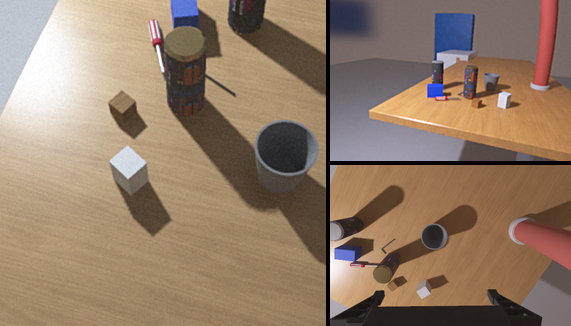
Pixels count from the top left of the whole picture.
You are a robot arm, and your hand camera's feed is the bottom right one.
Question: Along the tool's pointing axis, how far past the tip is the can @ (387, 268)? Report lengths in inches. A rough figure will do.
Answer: 11 in ahead.

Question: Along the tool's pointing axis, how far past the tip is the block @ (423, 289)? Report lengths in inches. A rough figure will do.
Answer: 14 in ahead.

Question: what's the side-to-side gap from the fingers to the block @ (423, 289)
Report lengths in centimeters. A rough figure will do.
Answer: 4 cm left or so.

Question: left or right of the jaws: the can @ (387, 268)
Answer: Hmm, left.

